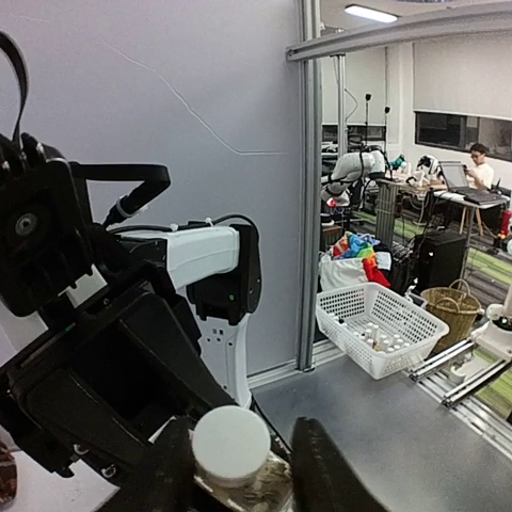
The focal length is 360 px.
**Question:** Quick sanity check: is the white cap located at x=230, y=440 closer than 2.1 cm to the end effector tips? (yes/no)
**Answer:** no

